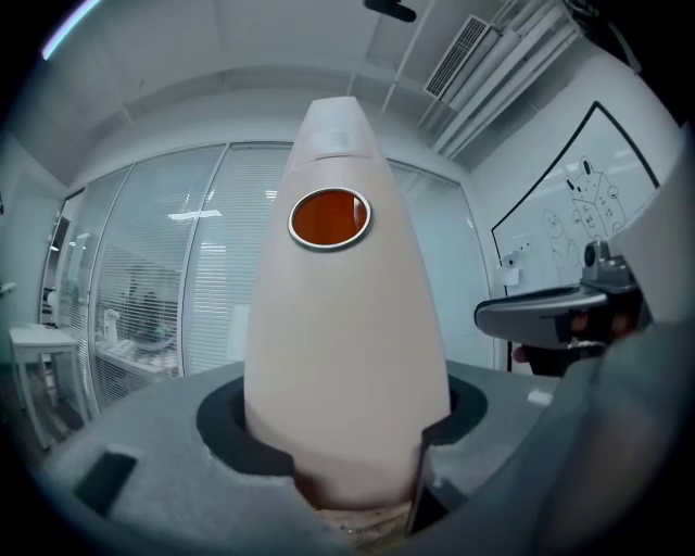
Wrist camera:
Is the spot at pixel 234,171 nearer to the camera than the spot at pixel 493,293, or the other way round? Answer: The spot at pixel 234,171
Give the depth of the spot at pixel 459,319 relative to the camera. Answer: About 101.7 cm
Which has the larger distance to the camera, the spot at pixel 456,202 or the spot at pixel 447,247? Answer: The spot at pixel 456,202
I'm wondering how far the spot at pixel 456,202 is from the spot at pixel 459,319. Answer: About 107.8 cm
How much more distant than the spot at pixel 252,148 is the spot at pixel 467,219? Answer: About 35.0 cm
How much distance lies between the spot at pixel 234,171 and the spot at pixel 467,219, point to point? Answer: About 194.1 cm
